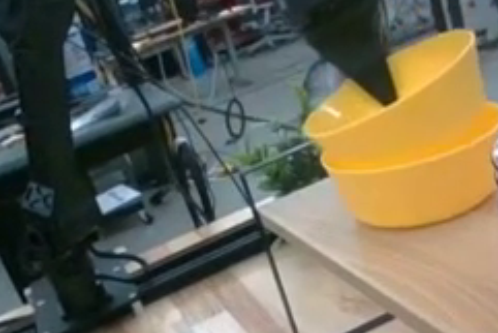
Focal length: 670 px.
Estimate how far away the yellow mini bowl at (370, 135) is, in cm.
40.3
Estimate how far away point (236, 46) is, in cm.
455.5
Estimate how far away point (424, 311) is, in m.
0.331
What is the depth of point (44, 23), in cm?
60.8
